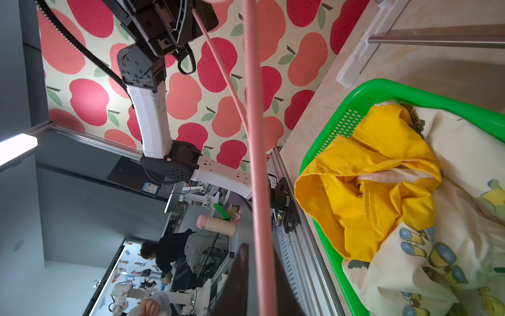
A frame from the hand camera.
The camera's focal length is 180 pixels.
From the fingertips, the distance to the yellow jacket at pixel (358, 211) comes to twenty-seven centimetres.
